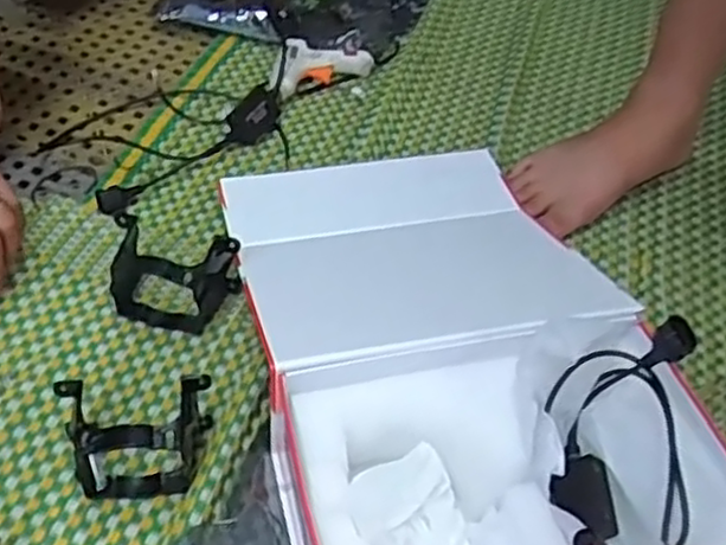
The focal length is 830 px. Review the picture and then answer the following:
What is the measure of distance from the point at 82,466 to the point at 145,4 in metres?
0.674

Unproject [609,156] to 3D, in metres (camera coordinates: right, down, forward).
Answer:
(0.245, -0.115, 0.844)

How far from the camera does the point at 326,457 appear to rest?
0.556m

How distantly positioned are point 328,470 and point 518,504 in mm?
124

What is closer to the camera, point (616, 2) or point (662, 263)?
point (662, 263)

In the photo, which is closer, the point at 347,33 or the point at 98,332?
the point at 98,332

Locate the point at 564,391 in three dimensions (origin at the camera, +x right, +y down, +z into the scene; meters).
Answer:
(0.144, 0.085, 0.607)

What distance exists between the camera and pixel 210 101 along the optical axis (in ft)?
3.041

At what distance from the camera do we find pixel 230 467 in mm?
619

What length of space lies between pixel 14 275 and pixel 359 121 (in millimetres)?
404

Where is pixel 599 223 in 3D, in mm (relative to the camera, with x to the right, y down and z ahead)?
(239, -50, 858)

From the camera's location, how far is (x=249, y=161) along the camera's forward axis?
2.861 ft

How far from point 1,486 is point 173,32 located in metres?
0.610

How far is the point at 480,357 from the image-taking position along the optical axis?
587mm

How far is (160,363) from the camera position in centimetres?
68.5

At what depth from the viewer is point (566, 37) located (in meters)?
1.083

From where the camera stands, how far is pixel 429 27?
1.054m

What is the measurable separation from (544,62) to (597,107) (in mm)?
105

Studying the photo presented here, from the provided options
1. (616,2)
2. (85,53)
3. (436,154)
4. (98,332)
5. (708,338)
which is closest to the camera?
(98,332)

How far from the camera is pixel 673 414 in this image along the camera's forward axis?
568mm

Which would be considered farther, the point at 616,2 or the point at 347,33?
the point at 616,2

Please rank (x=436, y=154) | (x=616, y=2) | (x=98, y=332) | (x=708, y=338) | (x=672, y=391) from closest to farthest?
(x=672, y=391) < (x=98, y=332) < (x=708, y=338) < (x=436, y=154) < (x=616, y=2)

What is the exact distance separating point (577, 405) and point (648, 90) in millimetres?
402
